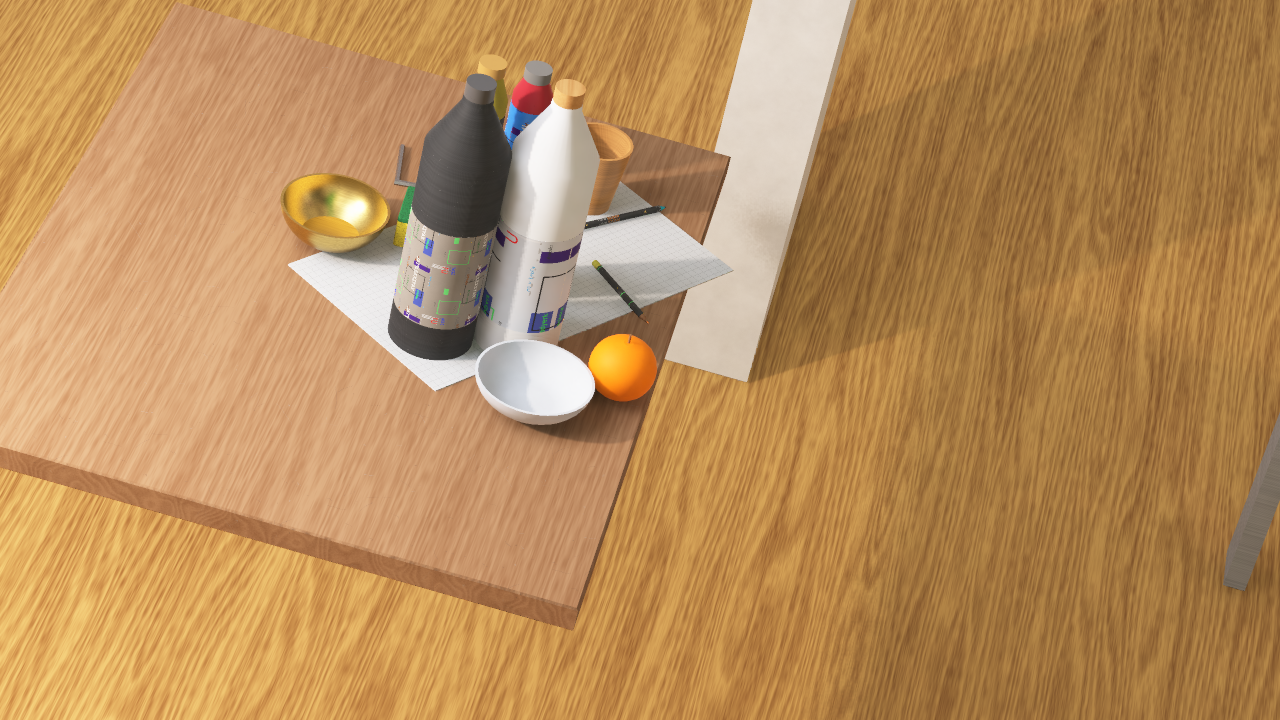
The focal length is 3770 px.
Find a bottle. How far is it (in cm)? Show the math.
Pixel: (540, 224)
Edge pixels: (501, 209), (584, 226)
Size in the image = sqrt((584 - 501)^2 + (226 - 209)^2) = 85 px
Physical size: about 8.4 cm
Depth = focal length * physical size / size in the image = 3770 * 8.4 / 85 = 372.6 cm
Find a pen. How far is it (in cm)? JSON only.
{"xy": [623, 216], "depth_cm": 407.5}
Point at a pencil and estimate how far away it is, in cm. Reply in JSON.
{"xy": [619, 290], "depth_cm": 396.6}
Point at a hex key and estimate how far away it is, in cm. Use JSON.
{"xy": [399, 169], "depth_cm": 406.6}
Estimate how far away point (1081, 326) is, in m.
5.656
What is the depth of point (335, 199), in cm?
397.6
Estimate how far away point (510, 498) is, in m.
3.669
